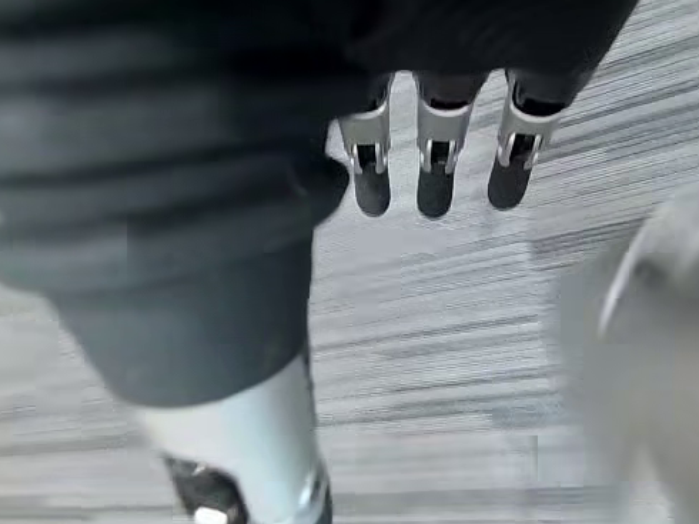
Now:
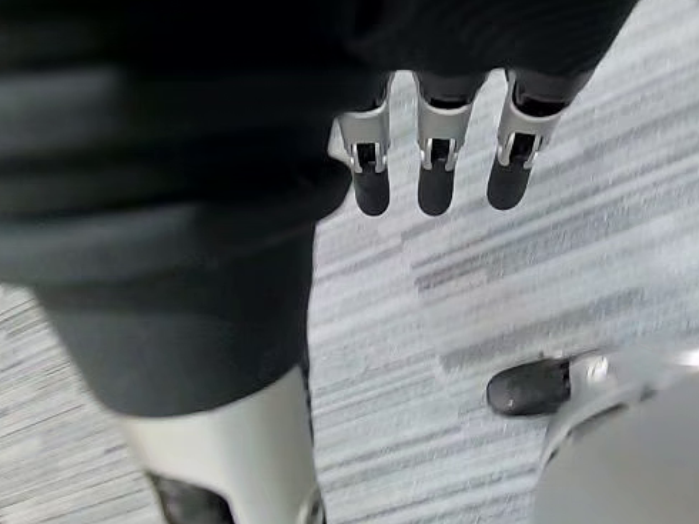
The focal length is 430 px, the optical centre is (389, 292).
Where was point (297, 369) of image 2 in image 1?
on the gripper
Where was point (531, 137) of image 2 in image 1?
on the gripper
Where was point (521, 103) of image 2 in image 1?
on the gripper
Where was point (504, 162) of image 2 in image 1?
on the gripper
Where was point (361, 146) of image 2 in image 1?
on the gripper
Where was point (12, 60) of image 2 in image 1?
on the gripper
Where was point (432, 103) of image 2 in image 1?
on the gripper
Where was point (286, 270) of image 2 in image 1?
on the gripper
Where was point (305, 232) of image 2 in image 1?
on the gripper
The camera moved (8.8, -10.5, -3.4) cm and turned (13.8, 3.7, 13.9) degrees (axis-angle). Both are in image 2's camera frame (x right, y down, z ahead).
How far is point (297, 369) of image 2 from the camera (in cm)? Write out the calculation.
Match in image 1: it moves with the camera, so can't triangulate
Depth by eye: about 8.0 cm
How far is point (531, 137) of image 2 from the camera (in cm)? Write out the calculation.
Match in image 1: it moves with the camera, so can't triangulate
Depth by eye: about 14.6 cm
